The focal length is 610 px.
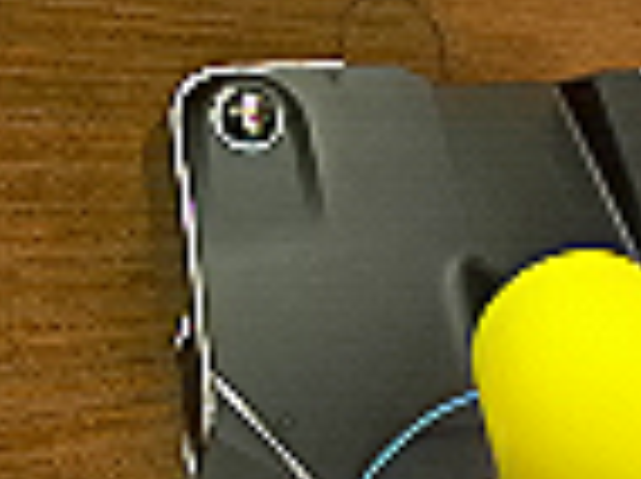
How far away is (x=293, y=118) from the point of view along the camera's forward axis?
51.5cm

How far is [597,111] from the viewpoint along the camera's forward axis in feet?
1.99

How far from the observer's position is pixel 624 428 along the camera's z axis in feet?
0.39

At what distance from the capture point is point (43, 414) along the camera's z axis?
0.69 m

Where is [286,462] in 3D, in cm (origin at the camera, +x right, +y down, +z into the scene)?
(-2.1, 15.0, 41.7)

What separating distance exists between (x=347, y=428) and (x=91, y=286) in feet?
1.28

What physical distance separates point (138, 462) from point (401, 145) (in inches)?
17.18

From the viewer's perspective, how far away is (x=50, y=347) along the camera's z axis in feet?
2.33

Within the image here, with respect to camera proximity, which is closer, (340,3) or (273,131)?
(273,131)

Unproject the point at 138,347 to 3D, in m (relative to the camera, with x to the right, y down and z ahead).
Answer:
(-0.195, 0.119, 0.705)

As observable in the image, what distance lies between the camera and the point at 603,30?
36.25 inches

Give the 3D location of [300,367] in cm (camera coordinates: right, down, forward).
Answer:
(-1.3, 9.2, 44.1)

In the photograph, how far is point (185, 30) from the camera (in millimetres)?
805

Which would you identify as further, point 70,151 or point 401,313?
point 70,151

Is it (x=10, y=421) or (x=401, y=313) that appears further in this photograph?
(x=10, y=421)

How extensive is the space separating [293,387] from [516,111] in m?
0.38

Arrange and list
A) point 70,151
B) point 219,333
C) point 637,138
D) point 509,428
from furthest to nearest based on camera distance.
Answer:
point 70,151 > point 637,138 > point 219,333 > point 509,428

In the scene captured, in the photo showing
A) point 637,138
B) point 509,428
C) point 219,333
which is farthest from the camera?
point 637,138

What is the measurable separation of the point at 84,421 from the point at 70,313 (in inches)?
4.56

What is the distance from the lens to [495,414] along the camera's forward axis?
0.16 m

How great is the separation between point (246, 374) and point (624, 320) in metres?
0.32

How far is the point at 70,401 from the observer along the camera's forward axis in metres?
0.69

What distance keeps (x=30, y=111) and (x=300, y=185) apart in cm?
43.2
